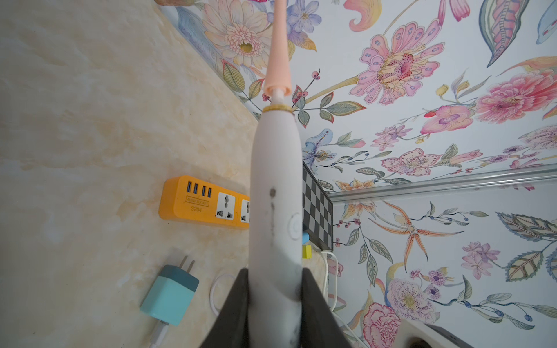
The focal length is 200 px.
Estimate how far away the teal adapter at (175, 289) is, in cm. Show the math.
Actual size ≈ 4.3 cm
Opposite edges: (156, 279), (192, 298)
Size in pixels = √((192 - 156)² + (298 - 279)²) = 41 px
Depth = focal length · actual size / size in pixels = 200 · 4.3 / 41 = 21.0 cm
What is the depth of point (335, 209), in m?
0.830
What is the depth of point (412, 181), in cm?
68.7
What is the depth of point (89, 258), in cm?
17.4
